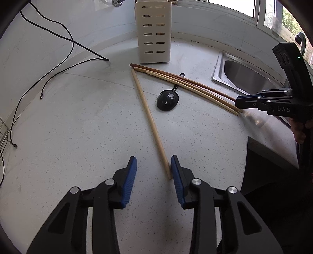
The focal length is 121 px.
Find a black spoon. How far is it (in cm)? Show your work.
Pixel: (167, 98)
Edges: (156, 105), (178, 94)
Span in pixels = √((178 - 156)² + (105 - 94)²) = 25 px
Real span ≈ 3.6 cm
Distance from the camera = focal length × real span / span in pixels = 121 × 3.6 / 25 = 17.4 cm
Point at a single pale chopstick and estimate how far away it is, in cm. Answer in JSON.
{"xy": [149, 115], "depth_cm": 16.5}
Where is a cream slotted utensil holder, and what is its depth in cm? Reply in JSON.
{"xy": [154, 33], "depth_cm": 20.0}
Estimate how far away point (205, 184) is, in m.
0.072
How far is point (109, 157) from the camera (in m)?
0.133
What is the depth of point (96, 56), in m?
0.353
